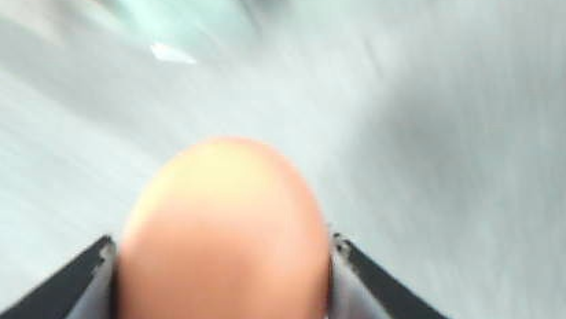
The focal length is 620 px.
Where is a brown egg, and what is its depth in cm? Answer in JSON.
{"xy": [223, 257], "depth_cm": 10.8}
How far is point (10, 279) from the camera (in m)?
0.26
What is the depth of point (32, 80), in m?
0.27
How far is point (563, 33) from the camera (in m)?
0.24
